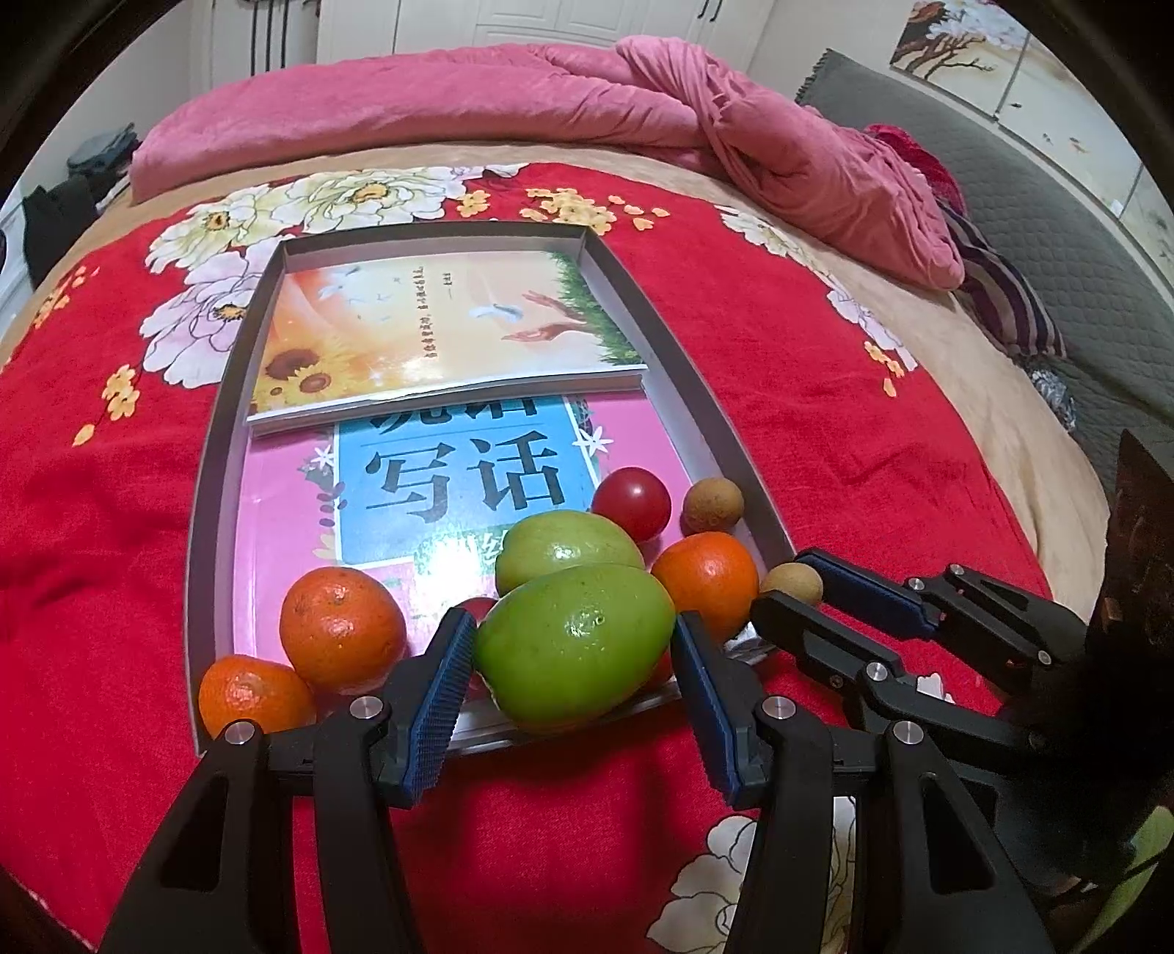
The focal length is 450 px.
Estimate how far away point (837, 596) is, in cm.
14.4
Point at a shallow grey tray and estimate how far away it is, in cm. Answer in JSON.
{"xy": [706, 445], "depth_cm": 21.5}
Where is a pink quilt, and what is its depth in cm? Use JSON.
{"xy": [703, 133], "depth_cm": 54.3}
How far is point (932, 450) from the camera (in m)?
0.27
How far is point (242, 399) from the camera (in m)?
0.17
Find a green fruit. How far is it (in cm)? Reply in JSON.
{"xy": [577, 637], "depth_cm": 9.9}
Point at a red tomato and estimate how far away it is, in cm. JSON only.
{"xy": [633, 498], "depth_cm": 17.1}
